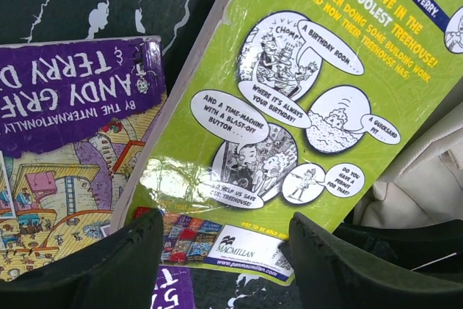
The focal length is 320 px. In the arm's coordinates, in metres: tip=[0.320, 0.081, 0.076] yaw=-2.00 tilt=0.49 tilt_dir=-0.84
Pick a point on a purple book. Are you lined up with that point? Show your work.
Purple book: at (22, 98)
Going straight down, the gripper lands at: (218, 199)
Error right in the image ≈ -0.087 m
Error up in the image ≈ 0.050 m
Image right, in the arm's axes = (cos(yaw), sin(yaw)) = (cos(-2.00), sin(-2.00)) = (-0.416, -0.909)
Image up, in the arm's axes = (-sin(yaw), cos(yaw)) = (0.909, -0.416)
Move = error right × image right + error up × image up = -0.087 × (-0.416, -0.909) + 0.050 × (0.909, -0.416) = (0.082, 0.058) m
Target = tip + move = (0.320, 0.081) + (0.082, 0.058) = (0.402, 0.139) m
Length of the move = √(0.082² + 0.058²) = 0.100 m
Lined up (within 0.02 m)? 0.100 ≥ 0.02, so no
